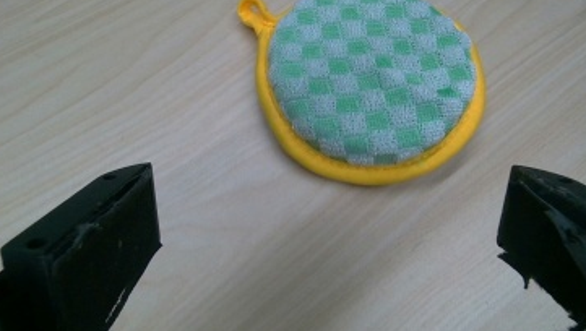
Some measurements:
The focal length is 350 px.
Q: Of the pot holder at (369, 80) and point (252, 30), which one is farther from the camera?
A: point (252, 30)
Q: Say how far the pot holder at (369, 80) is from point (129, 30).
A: 15.5 centimetres
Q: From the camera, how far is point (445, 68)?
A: 17.6 centimetres
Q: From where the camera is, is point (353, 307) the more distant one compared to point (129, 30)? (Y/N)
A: N
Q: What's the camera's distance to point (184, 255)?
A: 17.7 centimetres
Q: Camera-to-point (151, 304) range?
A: 17.0 centimetres
